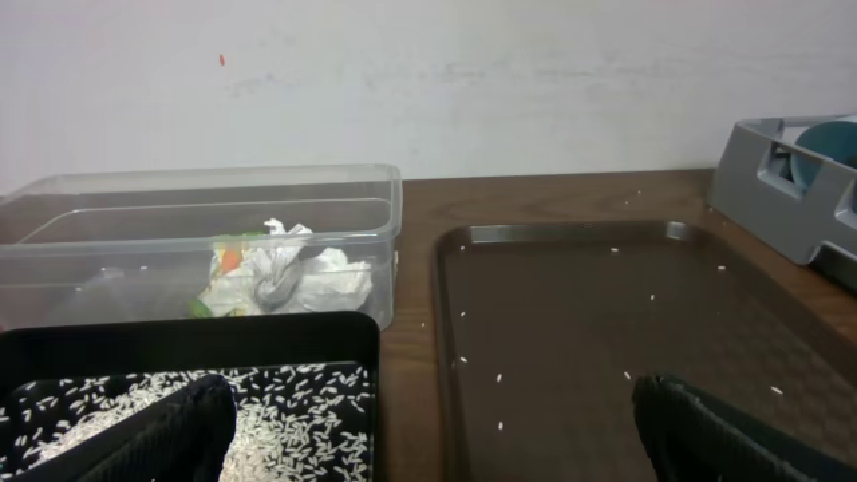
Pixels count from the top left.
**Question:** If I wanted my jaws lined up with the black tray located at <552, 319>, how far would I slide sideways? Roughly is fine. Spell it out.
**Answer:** ten centimetres to the right

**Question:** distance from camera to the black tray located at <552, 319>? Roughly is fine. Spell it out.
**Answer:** thirty-six centimetres

